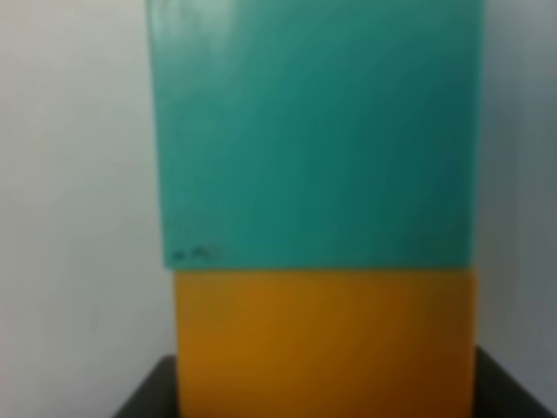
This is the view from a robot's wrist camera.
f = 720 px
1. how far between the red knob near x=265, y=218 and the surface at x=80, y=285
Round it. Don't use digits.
Not in frame.
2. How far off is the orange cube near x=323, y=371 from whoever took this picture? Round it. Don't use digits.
Ten centimetres.
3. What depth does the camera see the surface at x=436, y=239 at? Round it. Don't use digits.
Nine centimetres.
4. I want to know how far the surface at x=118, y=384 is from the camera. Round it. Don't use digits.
Twelve centimetres.
